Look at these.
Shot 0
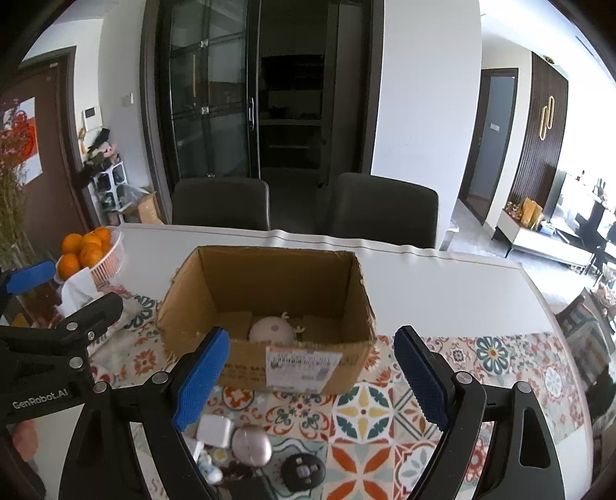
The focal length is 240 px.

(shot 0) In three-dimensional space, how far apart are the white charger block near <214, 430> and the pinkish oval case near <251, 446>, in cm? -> approximately 5 cm
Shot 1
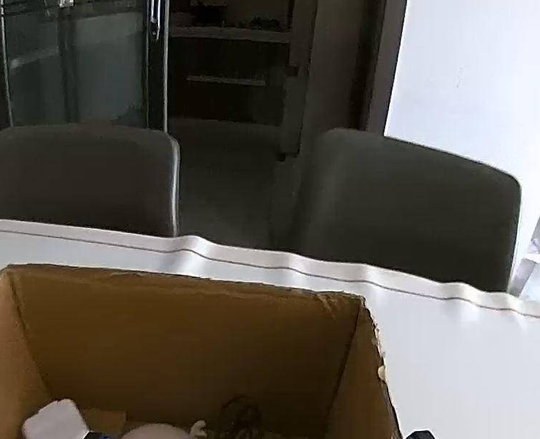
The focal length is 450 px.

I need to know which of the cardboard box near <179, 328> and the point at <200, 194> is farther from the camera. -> the point at <200, 194>
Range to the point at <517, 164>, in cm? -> approximately 128 cm
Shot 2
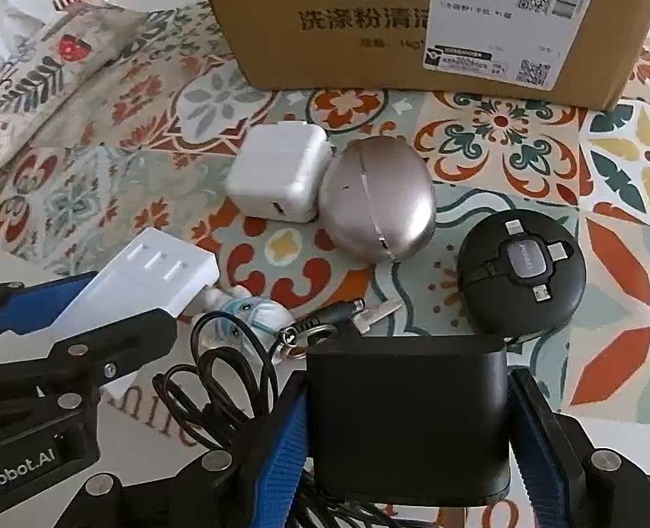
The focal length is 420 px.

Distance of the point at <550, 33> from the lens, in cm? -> approximately 16 cm
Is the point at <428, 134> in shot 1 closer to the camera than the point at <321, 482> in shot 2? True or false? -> false
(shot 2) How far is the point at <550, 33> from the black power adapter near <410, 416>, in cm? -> approximately 19 cm
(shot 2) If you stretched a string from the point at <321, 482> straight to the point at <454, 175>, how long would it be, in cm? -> approximately 16 cm
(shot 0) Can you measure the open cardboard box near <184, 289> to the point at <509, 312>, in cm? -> approximately 67 cm
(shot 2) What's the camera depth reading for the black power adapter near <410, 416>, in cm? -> approximately 10 cm
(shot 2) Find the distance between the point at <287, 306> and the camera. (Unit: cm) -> approximately 19 cm
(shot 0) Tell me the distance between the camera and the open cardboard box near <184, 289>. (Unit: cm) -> approximately 28 cm
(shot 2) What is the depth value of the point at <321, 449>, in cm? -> approximately 10 cm
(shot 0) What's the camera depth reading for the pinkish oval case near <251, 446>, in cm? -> approximately 22 cm
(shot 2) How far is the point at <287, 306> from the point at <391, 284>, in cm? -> approximately 5 cm
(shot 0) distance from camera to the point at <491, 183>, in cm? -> approximately 248 cm
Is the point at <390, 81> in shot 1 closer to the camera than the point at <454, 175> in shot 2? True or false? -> false
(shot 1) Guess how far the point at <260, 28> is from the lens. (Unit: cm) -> approximately 304 cm
